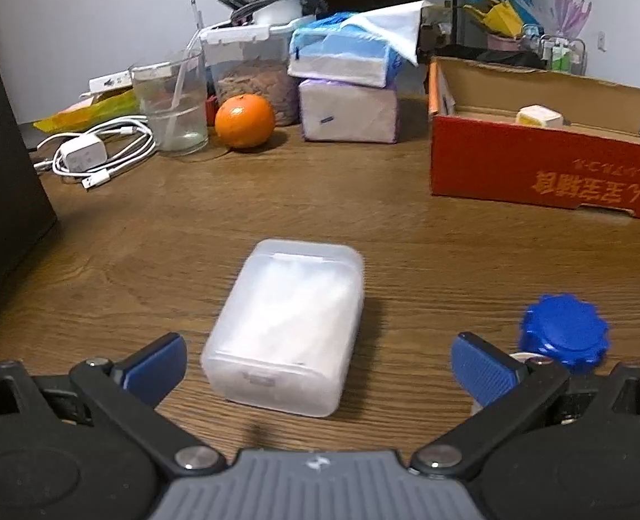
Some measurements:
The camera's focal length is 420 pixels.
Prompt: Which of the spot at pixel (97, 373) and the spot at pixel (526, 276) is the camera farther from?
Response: the spot at pixel (526, 276)

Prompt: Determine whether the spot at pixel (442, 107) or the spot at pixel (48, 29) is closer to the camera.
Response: the spot at pixel (442, 107)

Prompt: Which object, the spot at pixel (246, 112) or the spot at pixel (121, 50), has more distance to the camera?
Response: the spot at pixel (121, 50)

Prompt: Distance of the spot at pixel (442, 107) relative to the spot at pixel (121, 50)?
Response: ~2.923 meters

